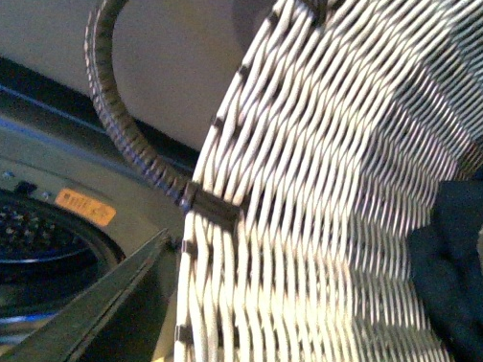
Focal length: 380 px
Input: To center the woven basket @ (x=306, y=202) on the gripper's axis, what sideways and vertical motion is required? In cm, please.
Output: 0.4 to the right and 7.6 down
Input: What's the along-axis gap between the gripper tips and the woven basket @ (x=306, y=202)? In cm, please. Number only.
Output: 11.0
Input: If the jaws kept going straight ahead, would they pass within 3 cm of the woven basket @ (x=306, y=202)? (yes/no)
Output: No.
